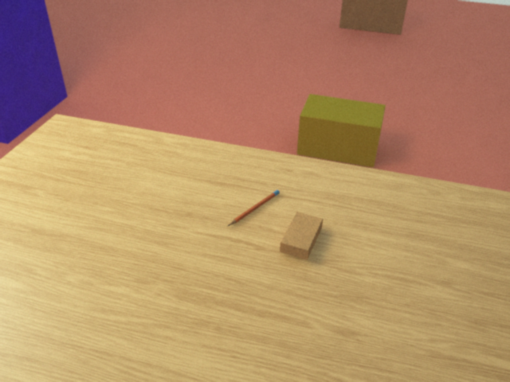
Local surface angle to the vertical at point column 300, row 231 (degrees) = 90
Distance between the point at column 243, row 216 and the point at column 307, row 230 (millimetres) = 108
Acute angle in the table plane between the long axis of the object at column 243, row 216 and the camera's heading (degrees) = 42
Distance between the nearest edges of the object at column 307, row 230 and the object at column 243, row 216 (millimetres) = 62
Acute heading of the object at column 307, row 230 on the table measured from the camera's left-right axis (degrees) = 68
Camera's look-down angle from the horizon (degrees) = 38
